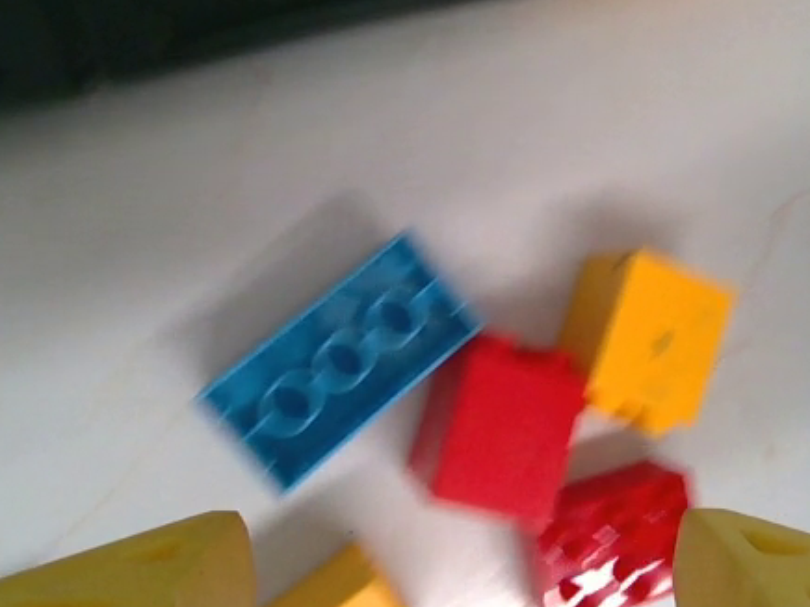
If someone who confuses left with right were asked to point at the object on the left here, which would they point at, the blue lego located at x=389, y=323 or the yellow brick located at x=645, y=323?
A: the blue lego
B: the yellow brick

B

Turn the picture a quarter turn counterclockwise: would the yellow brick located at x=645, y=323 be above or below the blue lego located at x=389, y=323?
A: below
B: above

B

